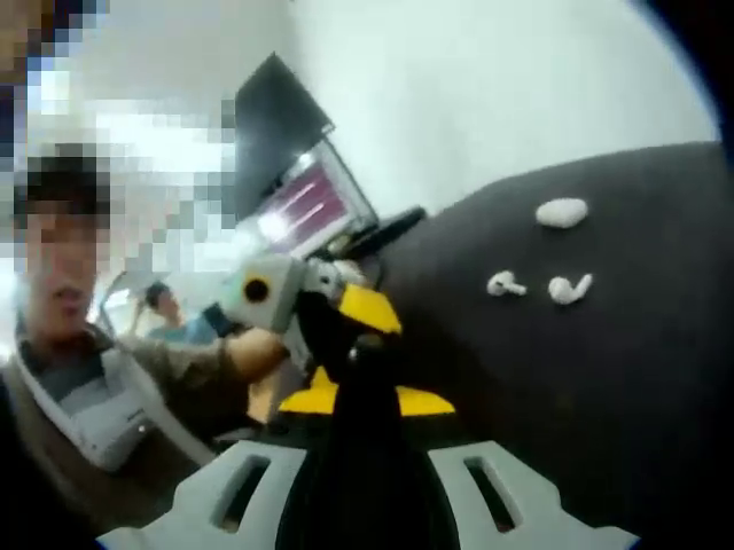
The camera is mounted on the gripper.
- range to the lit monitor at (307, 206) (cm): 78
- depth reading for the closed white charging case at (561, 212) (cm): 17
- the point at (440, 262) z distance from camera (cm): 30
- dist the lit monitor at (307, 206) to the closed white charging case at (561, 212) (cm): 74
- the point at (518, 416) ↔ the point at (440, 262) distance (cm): 24
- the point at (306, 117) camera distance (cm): 57
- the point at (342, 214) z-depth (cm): 73
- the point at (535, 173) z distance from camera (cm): 46
